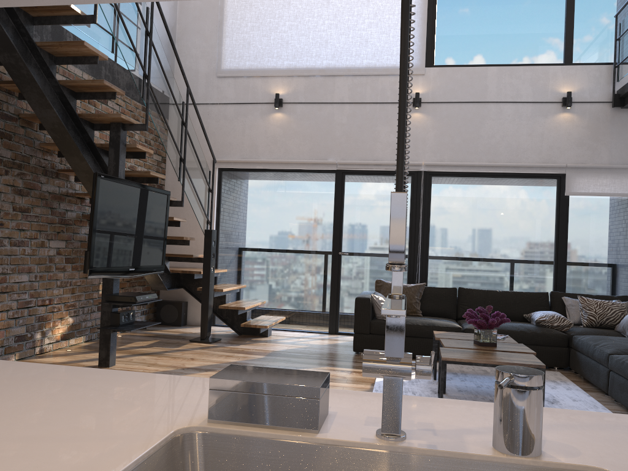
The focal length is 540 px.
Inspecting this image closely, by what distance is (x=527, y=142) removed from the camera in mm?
6361

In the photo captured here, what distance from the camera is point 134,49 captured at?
4.27 meters

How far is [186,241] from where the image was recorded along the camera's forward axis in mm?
5783

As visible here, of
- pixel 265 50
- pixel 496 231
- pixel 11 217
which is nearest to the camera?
pixel 11 217

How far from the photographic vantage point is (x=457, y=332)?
526 cm

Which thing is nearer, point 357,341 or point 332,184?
point 357,341

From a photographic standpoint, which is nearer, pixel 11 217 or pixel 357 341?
pixel 11 217

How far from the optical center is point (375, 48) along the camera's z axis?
21.9 ft

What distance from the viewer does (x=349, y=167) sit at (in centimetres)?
669

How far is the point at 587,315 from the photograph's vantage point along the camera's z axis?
542 cm

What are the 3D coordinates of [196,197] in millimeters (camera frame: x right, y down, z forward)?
(-1227, -481, 5681)

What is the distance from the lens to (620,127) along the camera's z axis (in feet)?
20.3

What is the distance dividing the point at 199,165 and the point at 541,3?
445cm

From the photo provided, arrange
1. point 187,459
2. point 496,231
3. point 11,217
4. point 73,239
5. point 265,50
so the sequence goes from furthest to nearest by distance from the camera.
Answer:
point 265,50, point 496,231, point 73,239, point 11,217, point 187,459

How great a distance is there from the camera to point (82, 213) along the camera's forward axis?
17.5ft

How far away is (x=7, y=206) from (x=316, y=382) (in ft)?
13.8

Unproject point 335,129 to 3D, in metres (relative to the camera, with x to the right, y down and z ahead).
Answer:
(0.27, -1.42, 6.75)

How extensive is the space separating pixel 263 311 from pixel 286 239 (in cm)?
96

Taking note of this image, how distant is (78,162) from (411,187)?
3.81 metres

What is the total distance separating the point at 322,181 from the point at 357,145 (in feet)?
2.06

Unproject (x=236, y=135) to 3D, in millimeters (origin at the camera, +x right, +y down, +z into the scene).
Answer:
(-993, -1391, 6961)

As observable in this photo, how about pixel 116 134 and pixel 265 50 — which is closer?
pixel 116 134

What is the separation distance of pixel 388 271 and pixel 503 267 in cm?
135
